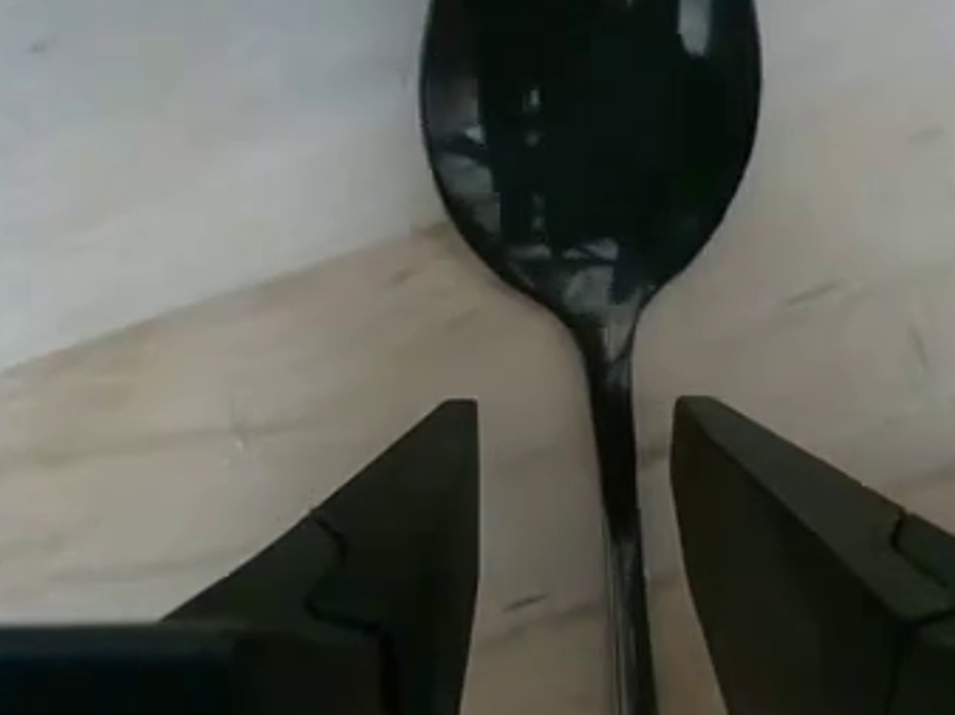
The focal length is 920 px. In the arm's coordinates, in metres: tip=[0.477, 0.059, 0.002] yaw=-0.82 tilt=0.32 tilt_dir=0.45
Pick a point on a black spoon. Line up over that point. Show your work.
Black spoon: pixel (591, 74)
Spot straight below the gripper: (579, 427)
Gap right in the picture ≈ -0.001 m
Gap up in the picture ≈ 0.042 m
Picture right, in the arm's axes = (cos(yaw), sin(yaw)) = (cos(-0.82), sin(-0.82)) = (0.682, -0.731)
Picture up, in the arm's axes = (-sin(yaw), cos(yaw)) = (0.731, 0.682)
Move = gap right · picture right + gap up · picture up = -0.001 · (0.682, -0.731) + 0.042 · (0.731, 0.682) = (0.030, 0.029) m
Goal = tip + move = (0.477, 0.059) + (0.030, 0.029) = (0.507, 0.088) m
Length of the move = √(0.030² + 0.029²) = 0.042 m
Lined up already (within 0.02 m)? 0.042 ≥ 0.02, so no
